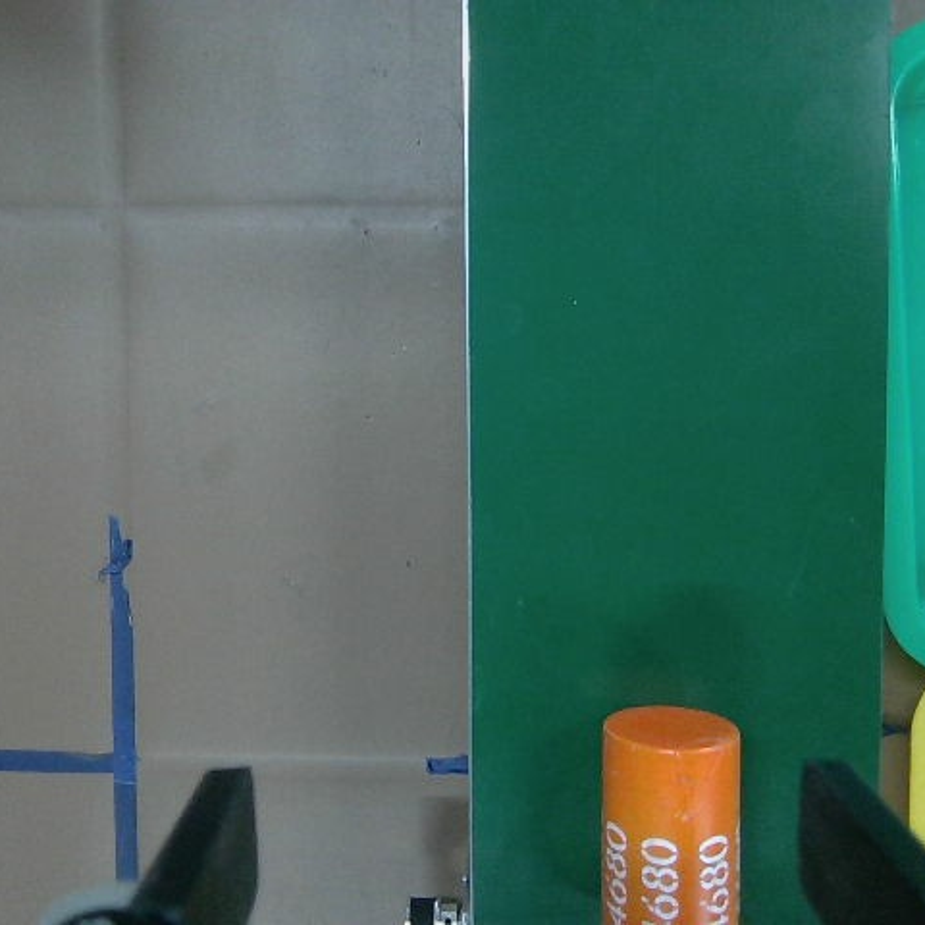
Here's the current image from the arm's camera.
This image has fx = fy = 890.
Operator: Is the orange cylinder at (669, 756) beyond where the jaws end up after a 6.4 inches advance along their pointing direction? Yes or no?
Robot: no
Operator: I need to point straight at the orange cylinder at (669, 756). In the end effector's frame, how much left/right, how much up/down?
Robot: right by 5.5 centimeters; down by 4.5 centimeters
